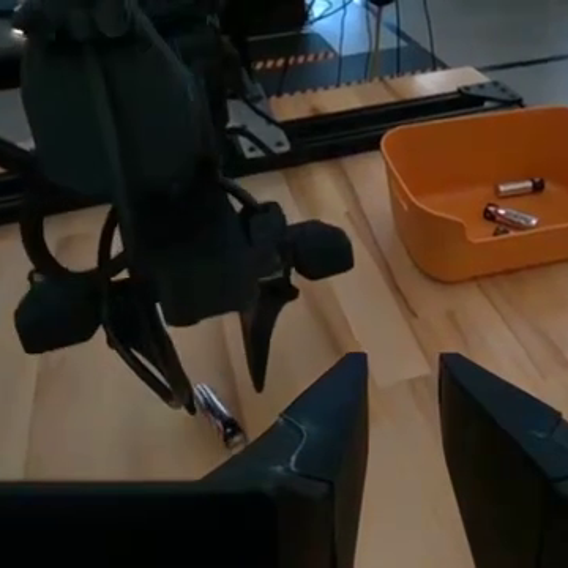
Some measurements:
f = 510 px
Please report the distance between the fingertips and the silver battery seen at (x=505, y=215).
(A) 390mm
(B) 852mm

A

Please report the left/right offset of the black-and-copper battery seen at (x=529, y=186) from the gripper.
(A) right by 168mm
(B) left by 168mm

A

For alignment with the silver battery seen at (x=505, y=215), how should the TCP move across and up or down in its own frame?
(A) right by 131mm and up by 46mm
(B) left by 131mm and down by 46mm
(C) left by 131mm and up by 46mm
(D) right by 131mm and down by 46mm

D

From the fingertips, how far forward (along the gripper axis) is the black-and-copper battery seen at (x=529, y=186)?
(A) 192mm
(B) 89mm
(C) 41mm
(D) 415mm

D

